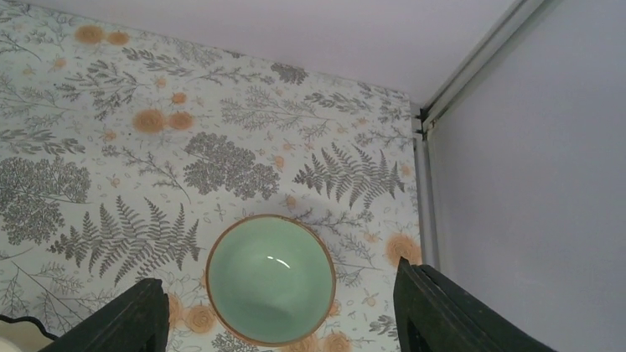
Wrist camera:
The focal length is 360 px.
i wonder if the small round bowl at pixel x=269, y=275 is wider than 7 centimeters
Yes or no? Yes
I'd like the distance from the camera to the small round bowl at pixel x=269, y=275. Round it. I'd estimate 37 centimeters.
